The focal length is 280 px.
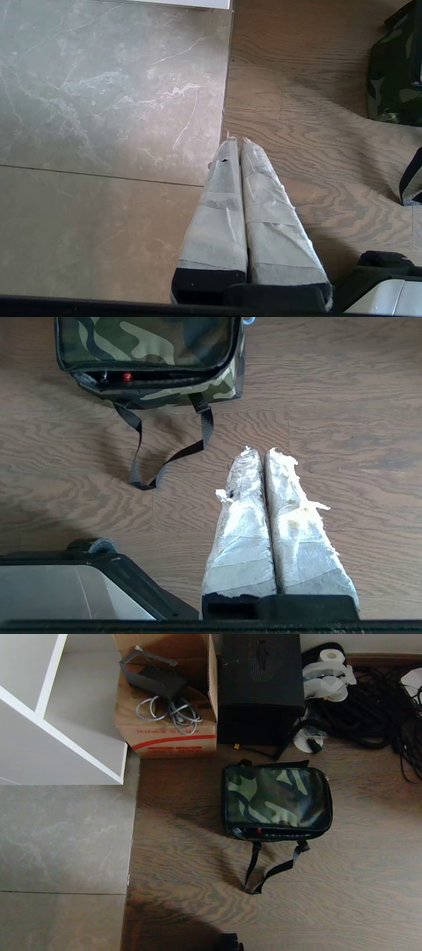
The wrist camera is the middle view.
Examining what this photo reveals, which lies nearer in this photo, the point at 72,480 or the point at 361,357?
the point at 361,357

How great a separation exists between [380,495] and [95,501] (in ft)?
2.034

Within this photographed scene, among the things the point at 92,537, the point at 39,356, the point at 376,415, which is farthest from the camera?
the point at 39,356

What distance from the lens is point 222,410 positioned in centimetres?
63.3

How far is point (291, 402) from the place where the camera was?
609 mm

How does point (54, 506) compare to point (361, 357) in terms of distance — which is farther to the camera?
point (54, 506)

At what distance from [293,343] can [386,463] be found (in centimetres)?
32.8

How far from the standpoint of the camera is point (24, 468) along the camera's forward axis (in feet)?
2.305

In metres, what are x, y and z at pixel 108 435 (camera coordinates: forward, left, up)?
(0.674, 0.232, 0.090)

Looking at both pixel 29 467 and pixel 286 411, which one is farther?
pixel 29 467

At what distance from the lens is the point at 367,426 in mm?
577

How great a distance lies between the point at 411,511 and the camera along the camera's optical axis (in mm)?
548

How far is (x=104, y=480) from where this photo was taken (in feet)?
2.186

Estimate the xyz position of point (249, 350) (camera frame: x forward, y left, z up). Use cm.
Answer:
(63.7, -8.7, 28.2)

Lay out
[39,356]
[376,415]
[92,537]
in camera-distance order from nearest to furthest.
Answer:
[376,415]
[92,537]
[39,356]

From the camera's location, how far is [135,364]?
0.497 metres

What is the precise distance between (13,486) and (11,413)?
17.4 cm

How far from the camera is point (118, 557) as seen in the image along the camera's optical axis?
1.408 ft

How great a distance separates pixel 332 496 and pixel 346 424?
0.511 ft

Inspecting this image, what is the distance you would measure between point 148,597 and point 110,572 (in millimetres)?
62

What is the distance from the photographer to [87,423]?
2.248 feet

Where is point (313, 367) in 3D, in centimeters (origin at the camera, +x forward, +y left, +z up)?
(60.8, -22.6, 23.7)

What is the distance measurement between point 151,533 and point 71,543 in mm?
153
